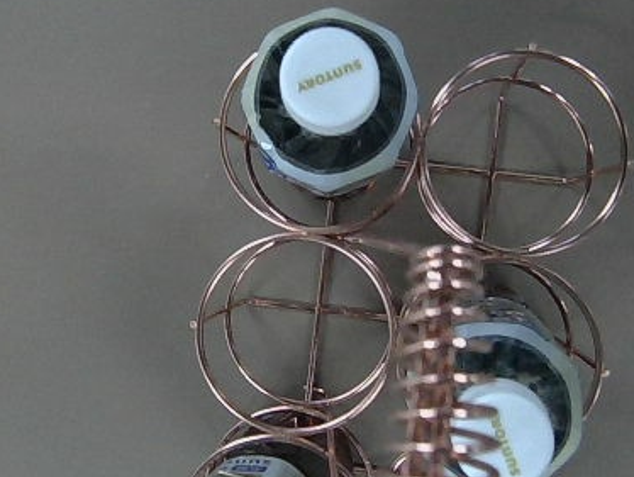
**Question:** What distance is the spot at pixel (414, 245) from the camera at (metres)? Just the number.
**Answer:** 0.44

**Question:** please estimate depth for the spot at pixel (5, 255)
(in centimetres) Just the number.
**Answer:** 47

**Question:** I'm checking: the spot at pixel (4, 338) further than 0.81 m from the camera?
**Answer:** No

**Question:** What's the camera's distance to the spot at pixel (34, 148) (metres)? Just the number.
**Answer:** 0.46

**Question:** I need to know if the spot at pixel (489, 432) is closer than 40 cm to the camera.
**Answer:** Yes

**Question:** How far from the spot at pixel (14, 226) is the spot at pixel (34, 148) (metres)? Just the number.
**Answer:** 0.05

